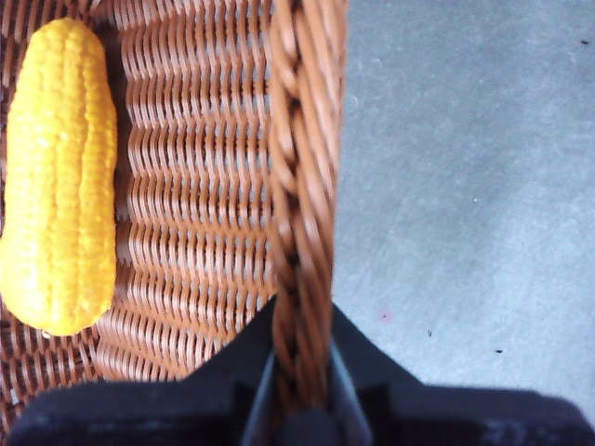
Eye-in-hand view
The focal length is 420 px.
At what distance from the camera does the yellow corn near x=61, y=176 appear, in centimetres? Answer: 19.0 centimetres
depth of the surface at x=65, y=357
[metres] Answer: 0.229 metres
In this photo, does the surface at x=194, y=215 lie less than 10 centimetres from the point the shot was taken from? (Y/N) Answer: N
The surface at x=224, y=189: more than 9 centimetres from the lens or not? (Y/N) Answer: Y
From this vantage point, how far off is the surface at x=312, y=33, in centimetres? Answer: 8.6 centimetres
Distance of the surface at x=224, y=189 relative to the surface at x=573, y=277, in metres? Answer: 0.282 metres
